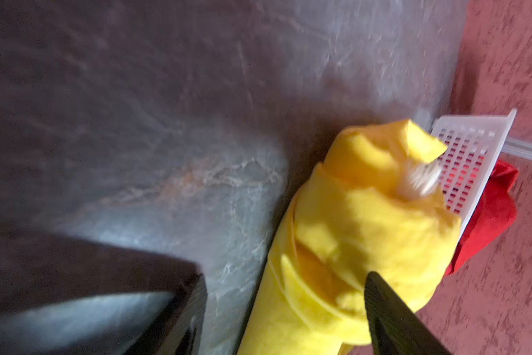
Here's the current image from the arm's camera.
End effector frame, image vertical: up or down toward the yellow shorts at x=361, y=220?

Up

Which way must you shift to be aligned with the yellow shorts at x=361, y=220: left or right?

Right

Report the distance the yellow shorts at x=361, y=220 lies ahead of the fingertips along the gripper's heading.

Roughly 1.7 centimetres

